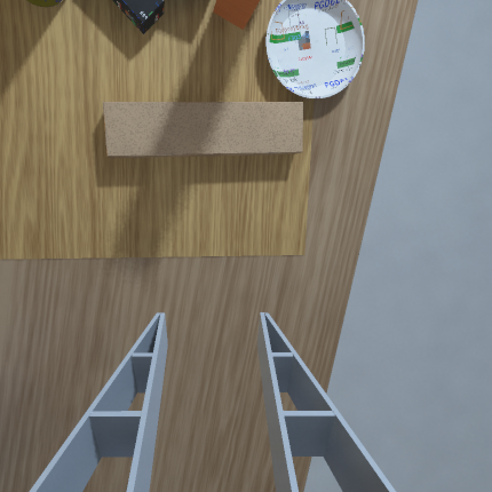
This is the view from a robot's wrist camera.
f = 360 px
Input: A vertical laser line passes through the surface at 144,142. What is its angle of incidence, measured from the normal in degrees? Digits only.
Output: 0
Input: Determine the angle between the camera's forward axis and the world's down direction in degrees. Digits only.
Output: 17
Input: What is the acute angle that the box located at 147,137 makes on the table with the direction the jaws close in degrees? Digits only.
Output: 2
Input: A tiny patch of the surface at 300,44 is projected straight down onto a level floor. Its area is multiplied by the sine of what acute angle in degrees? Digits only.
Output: 90
